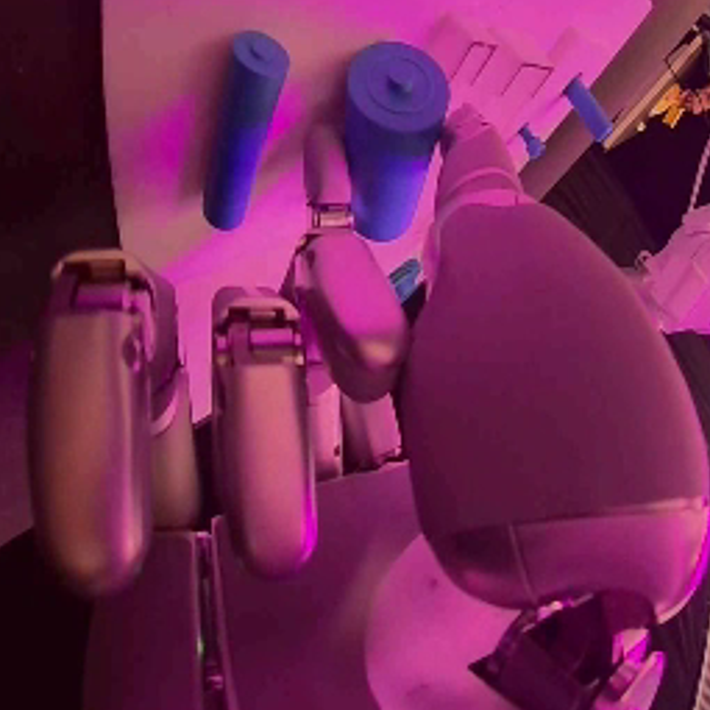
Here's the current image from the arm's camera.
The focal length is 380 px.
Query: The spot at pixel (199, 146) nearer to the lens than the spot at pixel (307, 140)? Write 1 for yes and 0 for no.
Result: 1
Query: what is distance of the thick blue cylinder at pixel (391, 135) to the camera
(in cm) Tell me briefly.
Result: Maybe 9.9 cm.
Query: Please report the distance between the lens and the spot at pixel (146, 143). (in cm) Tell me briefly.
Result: That's 8.3 cm.
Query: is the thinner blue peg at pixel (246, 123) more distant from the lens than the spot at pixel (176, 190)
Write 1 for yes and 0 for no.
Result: 0
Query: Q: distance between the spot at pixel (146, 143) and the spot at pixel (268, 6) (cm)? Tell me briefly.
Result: Approximately 4.2 cm.
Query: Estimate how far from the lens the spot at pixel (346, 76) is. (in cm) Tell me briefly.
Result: Depth: 10.5 cm.
